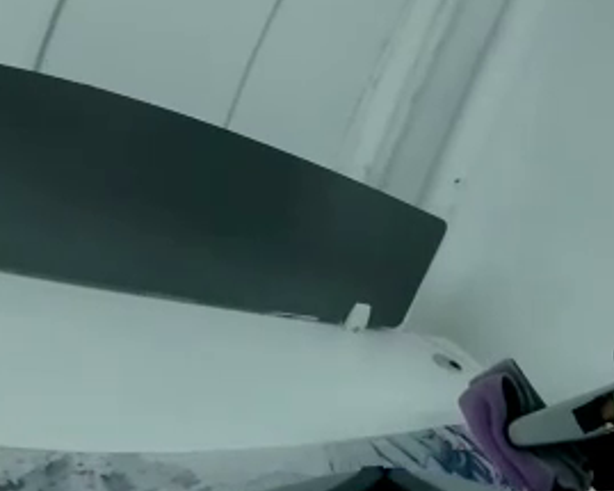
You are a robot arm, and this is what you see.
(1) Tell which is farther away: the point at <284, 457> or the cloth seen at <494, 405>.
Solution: point at <284, 457>
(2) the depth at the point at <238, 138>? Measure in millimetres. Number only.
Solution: 453
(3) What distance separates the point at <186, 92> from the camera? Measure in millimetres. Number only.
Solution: 532
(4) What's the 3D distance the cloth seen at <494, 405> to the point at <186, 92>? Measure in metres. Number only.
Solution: 0.582
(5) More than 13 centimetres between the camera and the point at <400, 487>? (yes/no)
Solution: No.
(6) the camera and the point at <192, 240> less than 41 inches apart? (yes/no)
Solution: Yes.
